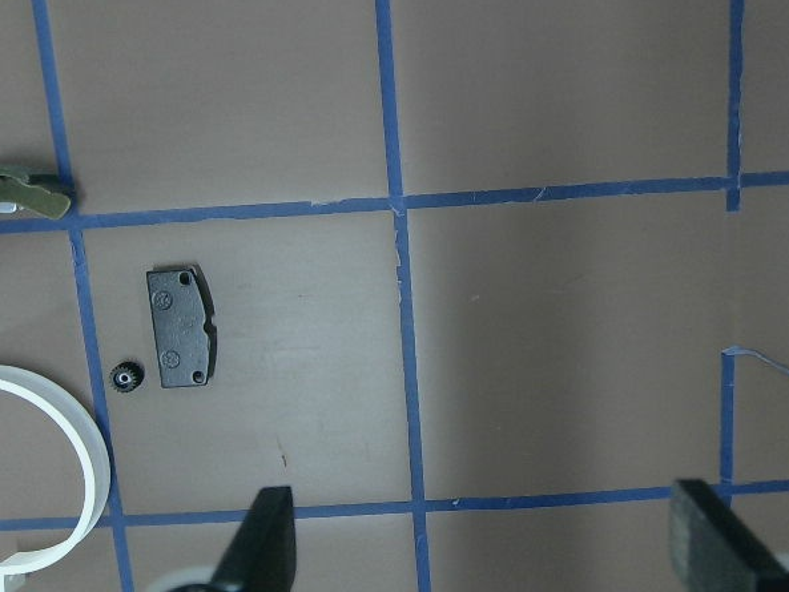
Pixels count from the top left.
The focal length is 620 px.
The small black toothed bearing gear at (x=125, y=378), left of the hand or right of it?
left

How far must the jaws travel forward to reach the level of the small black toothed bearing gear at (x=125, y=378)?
approx. 0.300 m

